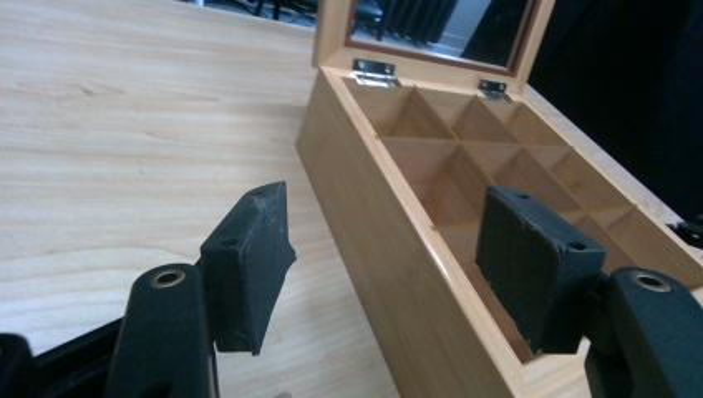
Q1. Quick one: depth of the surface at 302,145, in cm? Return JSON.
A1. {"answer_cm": 28.8}

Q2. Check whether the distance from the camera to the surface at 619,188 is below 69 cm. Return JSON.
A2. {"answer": true}

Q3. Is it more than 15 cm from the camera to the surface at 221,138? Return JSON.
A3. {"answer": true}

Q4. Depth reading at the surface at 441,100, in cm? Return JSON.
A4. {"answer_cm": 30.8}

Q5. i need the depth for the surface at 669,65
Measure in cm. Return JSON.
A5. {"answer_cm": 108.7}

